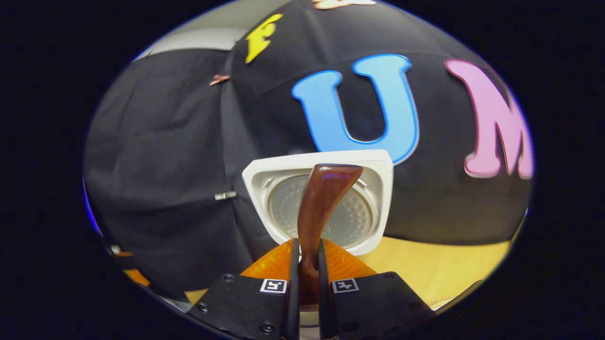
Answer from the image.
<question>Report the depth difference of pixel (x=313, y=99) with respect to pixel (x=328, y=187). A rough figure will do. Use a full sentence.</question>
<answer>Pixel (x=313, y=99) sits deeper in the scene than pixel (x=328, y=187), by 27 cm.</answer>
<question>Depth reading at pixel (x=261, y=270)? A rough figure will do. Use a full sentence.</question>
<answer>The distance from the camera to pixel (x=261, y=270) is 8 cm.</answer>
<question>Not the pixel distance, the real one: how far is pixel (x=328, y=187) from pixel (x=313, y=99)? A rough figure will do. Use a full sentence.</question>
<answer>The distance from pixel (x=328, y=187) to pixel (x=313, y=99) is 35 cm.</answer>
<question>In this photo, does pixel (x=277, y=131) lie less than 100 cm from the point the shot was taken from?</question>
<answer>Yes</answer>
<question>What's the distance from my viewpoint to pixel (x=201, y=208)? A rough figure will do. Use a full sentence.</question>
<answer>The estimated depth of pixel (x=201, y=208) from the camera is 57 cm.</answer>
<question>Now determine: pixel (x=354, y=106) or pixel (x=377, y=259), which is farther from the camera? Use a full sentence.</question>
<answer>Looking at pixel (x=354, y=106) and pixel (x=377, y=259), the one further back is pixel (x=377, y=259).</answer>
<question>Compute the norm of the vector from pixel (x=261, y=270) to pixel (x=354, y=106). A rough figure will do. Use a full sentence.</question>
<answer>distance from pixel (x=261, y=270) to pixel (x=354, y=106) is roughly 37 cm</answer>
